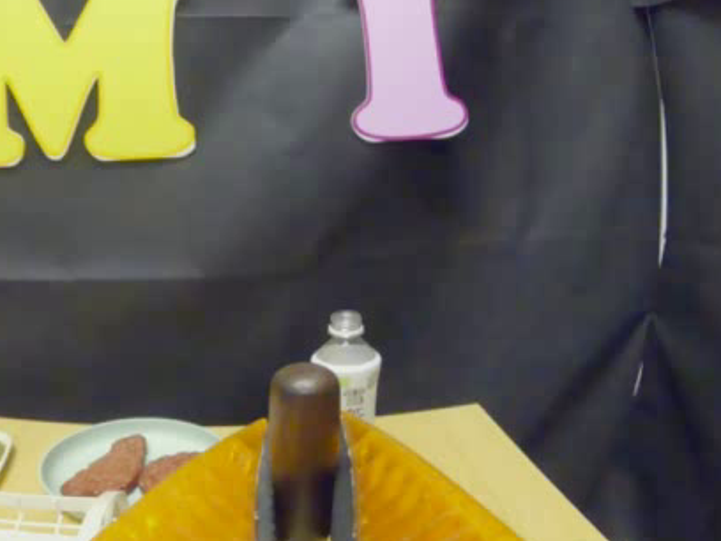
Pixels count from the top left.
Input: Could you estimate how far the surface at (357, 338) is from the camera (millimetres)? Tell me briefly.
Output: Looks like 486 mm.
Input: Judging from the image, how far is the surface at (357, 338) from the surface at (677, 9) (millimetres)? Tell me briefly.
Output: About 717 mm apart.
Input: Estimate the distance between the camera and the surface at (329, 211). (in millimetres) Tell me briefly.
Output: Roughly 721 mm from the viewpoint.
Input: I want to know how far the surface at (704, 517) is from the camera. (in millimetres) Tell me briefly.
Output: Looks like 672 mm.
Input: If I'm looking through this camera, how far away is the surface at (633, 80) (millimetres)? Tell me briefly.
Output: Somewhere near 772 mm.
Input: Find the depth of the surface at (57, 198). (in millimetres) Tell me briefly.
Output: Maybe 639 mm.
